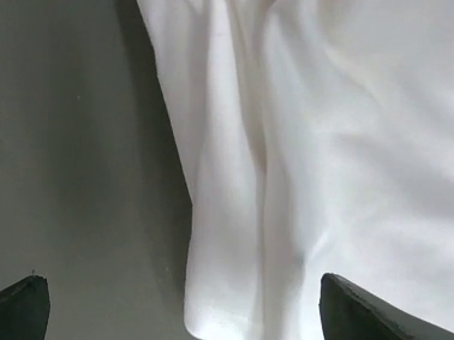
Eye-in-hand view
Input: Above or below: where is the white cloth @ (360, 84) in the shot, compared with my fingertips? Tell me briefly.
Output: In the shot, the white cloth @ (360, 84) is above the fingertips.
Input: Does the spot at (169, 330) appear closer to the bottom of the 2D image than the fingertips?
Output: Yes.
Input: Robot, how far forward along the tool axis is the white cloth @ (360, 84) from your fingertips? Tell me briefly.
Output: Around 5.1 cm forward.
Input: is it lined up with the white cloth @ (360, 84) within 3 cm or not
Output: no
